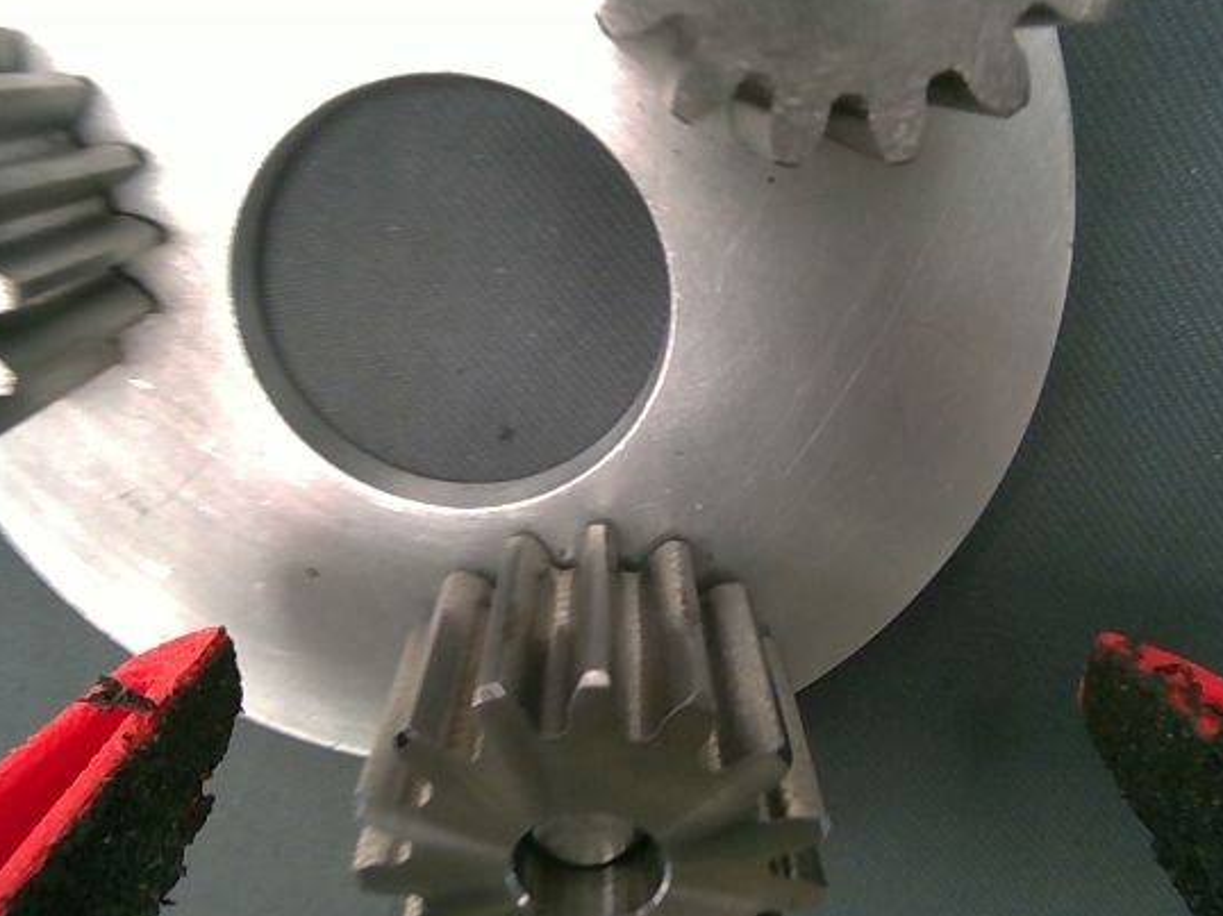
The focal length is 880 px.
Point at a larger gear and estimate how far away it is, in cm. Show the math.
Position in the image: (594, 776)
Endpoints: (369, 754), (810, 754)
Apparent size = 810 - 369 = 441 px
Real size ~ 4.6 cm
Depth = focal length * real size / apparent size = 880 * 4.6 / 441 = 9.2 cm
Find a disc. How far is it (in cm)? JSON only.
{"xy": [851, 398], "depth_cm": 10.4}
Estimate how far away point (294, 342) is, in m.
0.110
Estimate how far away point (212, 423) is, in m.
0.108
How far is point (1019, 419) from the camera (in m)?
0.104
